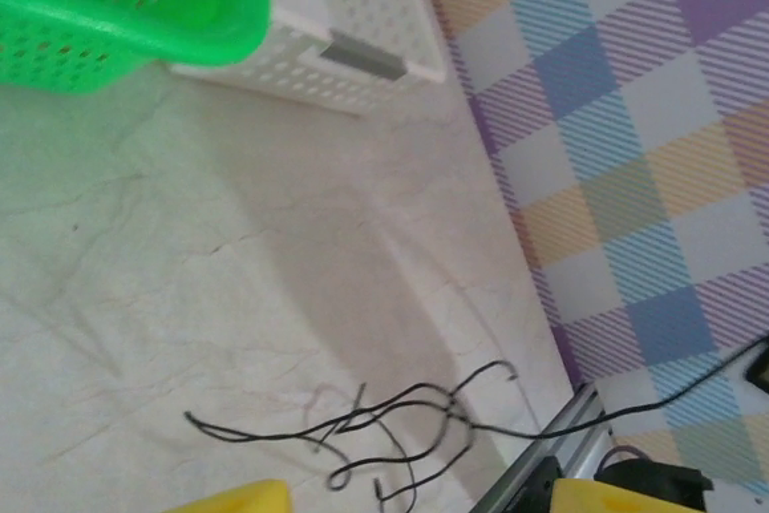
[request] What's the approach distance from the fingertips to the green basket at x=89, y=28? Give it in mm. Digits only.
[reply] 120
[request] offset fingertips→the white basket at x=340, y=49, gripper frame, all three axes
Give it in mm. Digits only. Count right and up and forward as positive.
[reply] -46, 76, 282
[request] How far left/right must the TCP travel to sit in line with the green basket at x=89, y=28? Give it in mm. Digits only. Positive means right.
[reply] -105
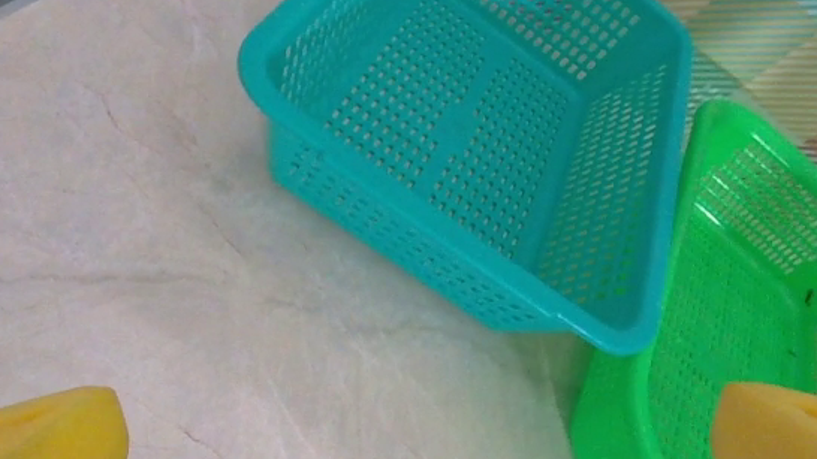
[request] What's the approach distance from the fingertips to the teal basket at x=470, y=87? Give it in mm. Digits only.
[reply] 421
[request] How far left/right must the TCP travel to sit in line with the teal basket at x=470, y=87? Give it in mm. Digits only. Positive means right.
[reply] 49
